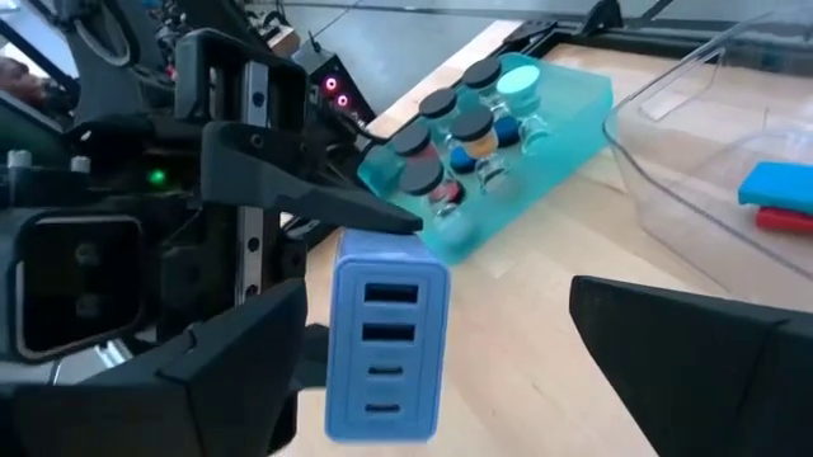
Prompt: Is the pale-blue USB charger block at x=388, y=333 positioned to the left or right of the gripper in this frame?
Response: left

